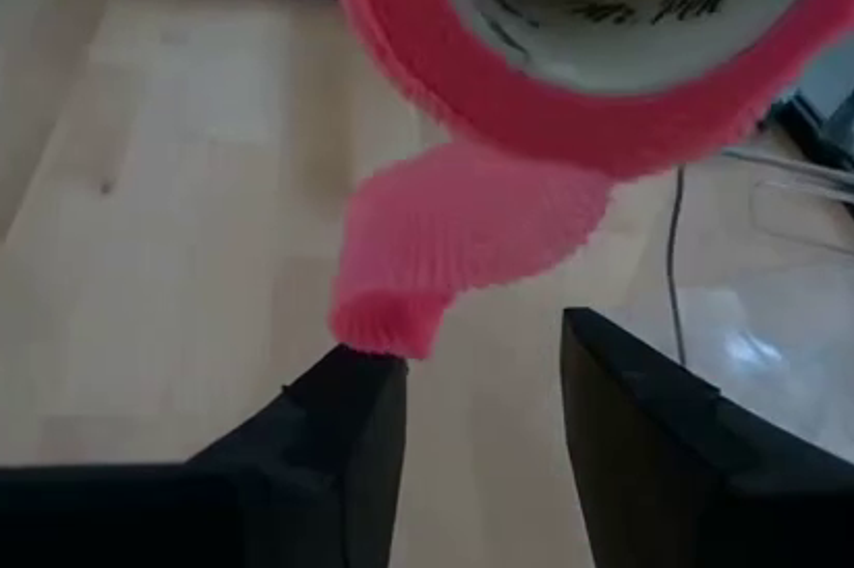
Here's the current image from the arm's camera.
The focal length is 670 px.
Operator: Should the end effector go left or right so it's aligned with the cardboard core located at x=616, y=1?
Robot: right
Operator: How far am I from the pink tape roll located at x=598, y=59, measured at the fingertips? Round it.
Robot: 2 in
